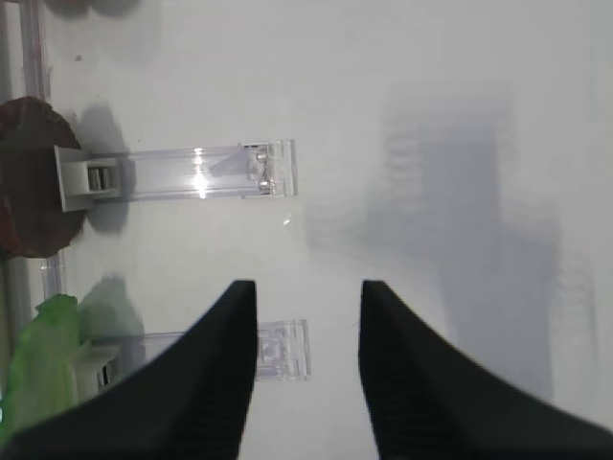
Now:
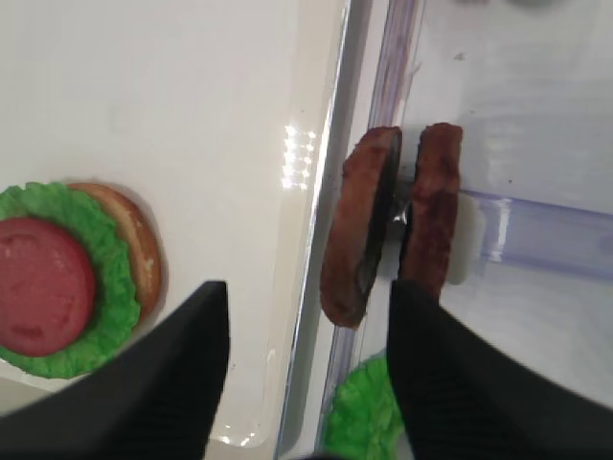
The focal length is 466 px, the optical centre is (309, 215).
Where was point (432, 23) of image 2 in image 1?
[52, 37]
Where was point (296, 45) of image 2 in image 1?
out of view
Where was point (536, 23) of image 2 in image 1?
[123, 25]
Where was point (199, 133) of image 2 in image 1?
out of view
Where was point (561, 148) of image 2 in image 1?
[166, 108]
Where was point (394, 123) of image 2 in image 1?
hidden
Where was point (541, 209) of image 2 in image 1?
[167, 155]
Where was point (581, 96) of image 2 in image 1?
[168, 70]
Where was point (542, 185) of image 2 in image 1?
[162, 138]
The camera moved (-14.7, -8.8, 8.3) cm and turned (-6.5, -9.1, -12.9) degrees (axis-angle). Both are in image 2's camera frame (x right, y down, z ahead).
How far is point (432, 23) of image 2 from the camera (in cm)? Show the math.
Same point in image 1: (52, 37)
Lens distortion: small
Corrected for the turn = (52, 37) rotated by (6.5, 9.1, 12.9) degrees = (180, -58)
Shift in x = 180 − 432 = -252 px
Pixels from centre = 180 − 309 = -129 px
Depth = (focal length × move right − pixels from centre × move ahead) / shift = (466 × (-14.7) − (-129) × 8.3) / (-252) = (-6850.2 − (-1070.7)) / (-252) = -5779.5 / (-252) = 22.9 cm
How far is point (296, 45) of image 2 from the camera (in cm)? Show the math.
Same point in image 1: out of view, so can't triangulate
Estimated depth ≈ 24.9 cm
